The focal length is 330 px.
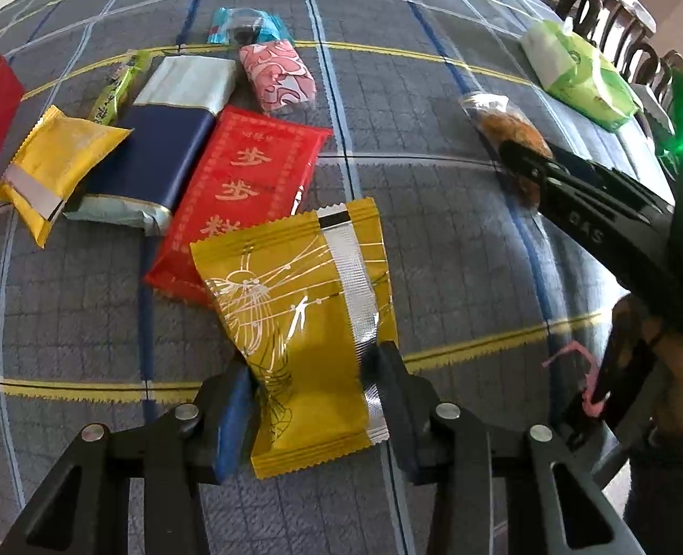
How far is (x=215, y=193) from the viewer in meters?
0.133

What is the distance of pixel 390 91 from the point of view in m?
0.191

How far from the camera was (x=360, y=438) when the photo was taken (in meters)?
0.116

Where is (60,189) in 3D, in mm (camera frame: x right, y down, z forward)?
(-130, -40, 106)

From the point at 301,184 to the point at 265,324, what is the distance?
72 mm

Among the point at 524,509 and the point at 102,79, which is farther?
the point at 102,79

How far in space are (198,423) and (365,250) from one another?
82mm

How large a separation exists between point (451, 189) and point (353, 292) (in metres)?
0.102

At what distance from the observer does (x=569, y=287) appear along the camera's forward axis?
0.581ft

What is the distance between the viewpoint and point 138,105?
13.6 centimetres

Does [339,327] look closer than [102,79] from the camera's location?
Yes

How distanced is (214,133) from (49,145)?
102mm

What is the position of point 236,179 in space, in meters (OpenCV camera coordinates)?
(-0.047, -0.045, 0.138)

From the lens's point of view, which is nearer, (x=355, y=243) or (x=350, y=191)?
(x=355, y=243)

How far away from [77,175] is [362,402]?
0.525 ft

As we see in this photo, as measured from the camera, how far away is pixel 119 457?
0.059 metres

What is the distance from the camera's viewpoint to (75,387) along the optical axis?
0.108m

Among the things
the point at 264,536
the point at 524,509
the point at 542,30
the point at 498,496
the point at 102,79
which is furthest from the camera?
the point at 542,30

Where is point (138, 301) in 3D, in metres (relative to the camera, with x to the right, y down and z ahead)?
(-0.091, 0.012, 0.126)

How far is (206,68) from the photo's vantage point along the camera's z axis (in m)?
0.149

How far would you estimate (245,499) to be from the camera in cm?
11.2

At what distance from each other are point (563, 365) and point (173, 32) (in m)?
0.359

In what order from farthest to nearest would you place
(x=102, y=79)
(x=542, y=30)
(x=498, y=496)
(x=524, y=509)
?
(x=542, y=30) → (x=102, y=79) → (x=498, y=496) → (x=524, y=509)
